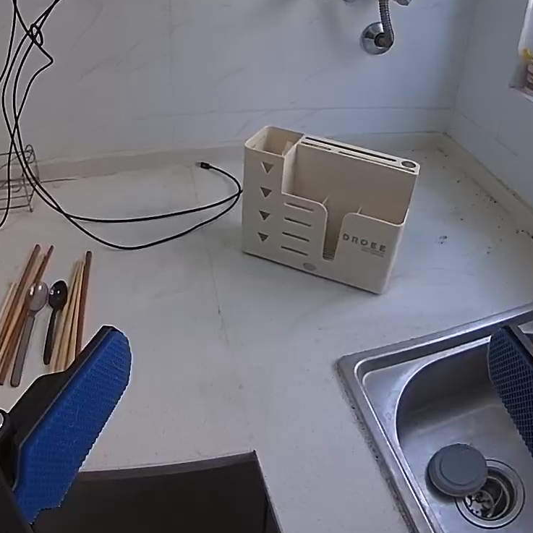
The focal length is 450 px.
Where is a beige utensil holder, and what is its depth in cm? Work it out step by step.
Position in the image: (325, 208)
Endpoints: (244, 186), (402, 229)
Size in the image = sqrt((402 - 244)**2 + (229 - 186)**2) = 164 px
Actual size ~ 20.7 cm
Depth = focal length * actual size / size in the image = 450 * 20.7 / 164 = 56.8 cm
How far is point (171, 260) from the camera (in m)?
0.60
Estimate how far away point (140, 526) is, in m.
0.53
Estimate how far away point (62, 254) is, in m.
0.58
